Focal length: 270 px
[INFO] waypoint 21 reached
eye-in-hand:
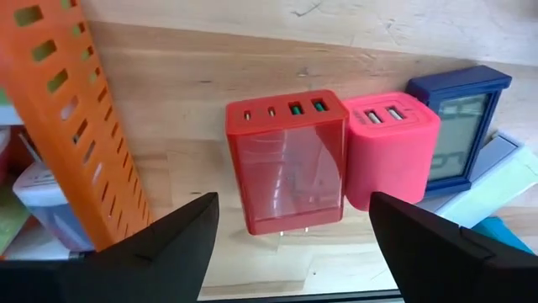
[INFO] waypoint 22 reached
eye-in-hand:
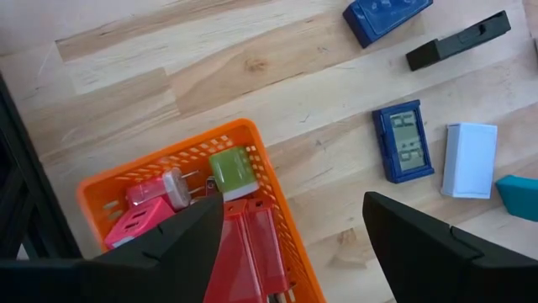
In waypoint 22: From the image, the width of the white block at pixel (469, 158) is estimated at 3.8 cm.
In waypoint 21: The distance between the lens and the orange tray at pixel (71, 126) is 7.0 cm.
